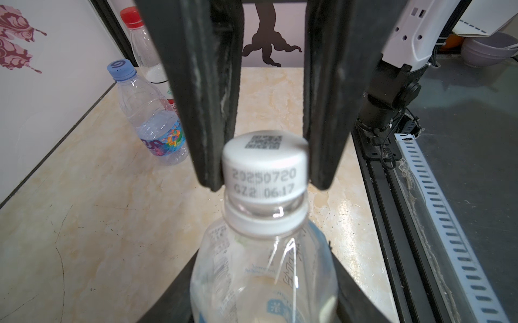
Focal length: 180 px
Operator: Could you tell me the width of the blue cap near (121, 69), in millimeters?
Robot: Something like 31 mm.
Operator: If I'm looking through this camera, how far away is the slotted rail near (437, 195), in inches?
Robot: It's 12.7 in away.
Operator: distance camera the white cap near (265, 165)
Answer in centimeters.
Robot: The white cap near (265, 165) sits about 5.5 cm away.
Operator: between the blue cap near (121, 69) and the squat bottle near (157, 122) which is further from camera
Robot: It's the squat bottle.
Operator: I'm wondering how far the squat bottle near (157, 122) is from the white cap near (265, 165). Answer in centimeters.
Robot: Approximately 32.0 cm.
